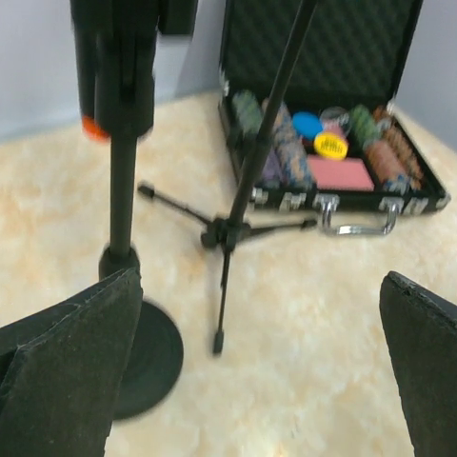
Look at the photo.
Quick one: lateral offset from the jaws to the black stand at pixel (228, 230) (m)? 0.028 metres left.
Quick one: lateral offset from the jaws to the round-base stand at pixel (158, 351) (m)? 0.082 metres left.
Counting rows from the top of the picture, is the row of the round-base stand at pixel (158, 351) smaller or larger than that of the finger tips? Larger.
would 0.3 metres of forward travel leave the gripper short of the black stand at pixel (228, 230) no
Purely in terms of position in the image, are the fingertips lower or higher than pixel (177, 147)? Lower.
